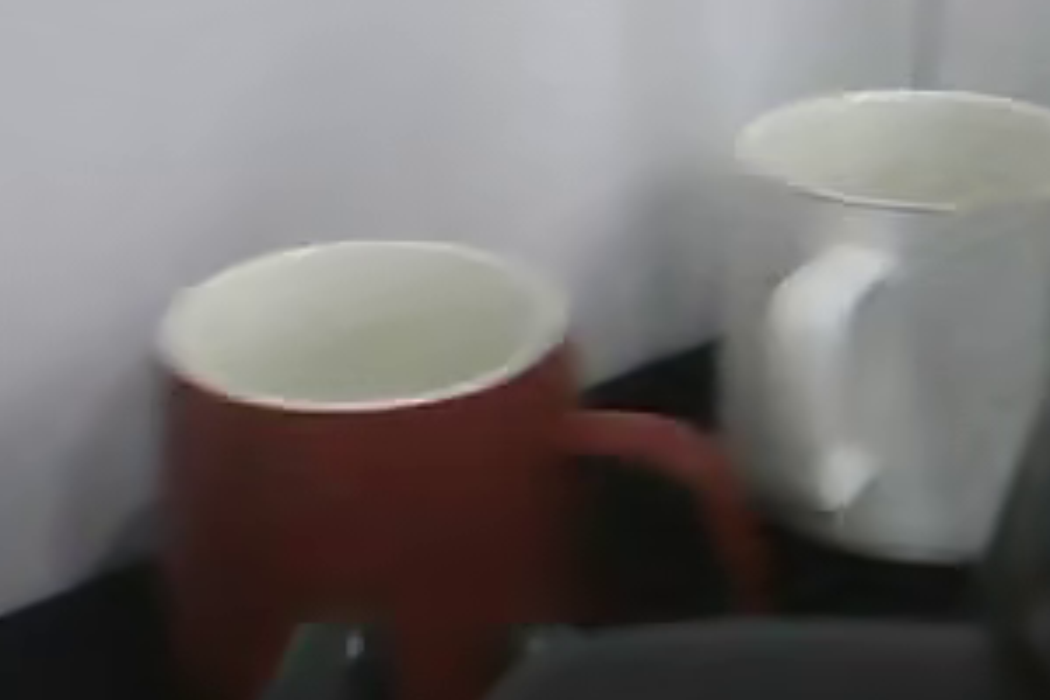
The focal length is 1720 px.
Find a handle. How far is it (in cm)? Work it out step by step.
Pixel: (820, 306)
Endpoints: (814, 505), (832, 250)
Apparent span = sqrt((832 - 814)^2 + (505 - 250)^2) = 256 px
Physical span ≈ 5.8 cm
Distance from the camera = focal length * physical span / apparent span = 1720 * 5.8 / 256 = 39.0 cm
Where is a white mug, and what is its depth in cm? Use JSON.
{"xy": [922, 229], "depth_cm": 37.0}
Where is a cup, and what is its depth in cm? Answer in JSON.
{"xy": [376, 428], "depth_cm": 31.2}
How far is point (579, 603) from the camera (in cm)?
36.0
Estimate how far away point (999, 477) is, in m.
0.388
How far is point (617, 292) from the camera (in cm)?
49.4
